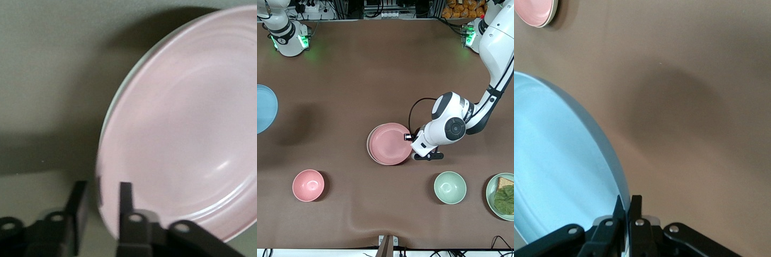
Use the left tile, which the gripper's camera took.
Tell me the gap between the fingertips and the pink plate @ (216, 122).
106mm
